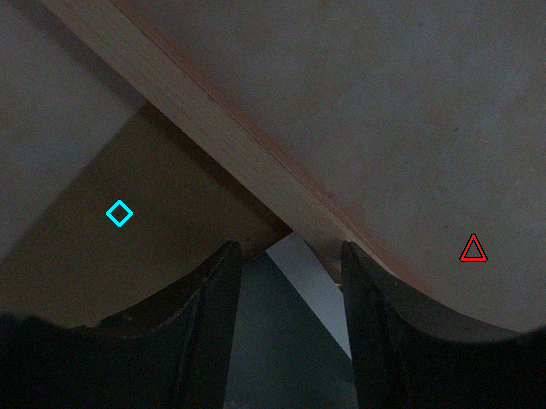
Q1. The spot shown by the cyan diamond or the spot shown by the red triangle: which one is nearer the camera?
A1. the spot shown by the cyan diamond

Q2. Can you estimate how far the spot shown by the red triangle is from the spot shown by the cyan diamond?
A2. 169 mm

